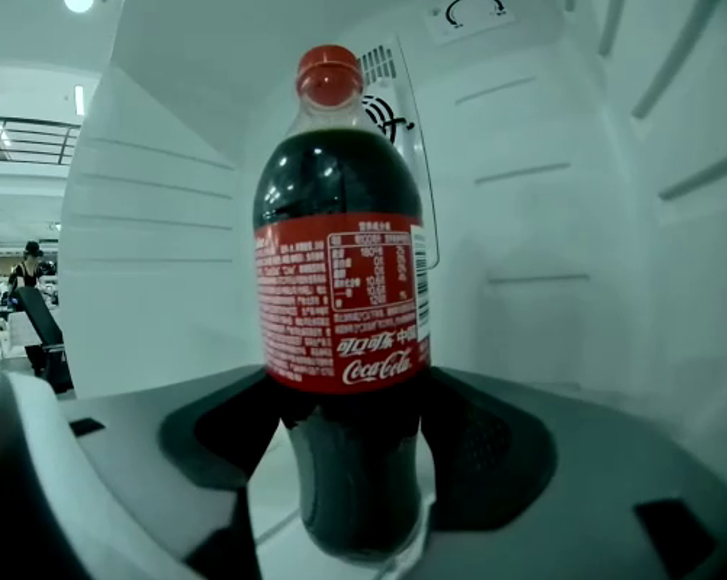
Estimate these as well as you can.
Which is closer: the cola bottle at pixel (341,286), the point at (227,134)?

cola bottle at pixel (341,286)

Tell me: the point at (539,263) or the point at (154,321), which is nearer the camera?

point at (539,263)

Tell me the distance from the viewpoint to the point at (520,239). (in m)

0.11

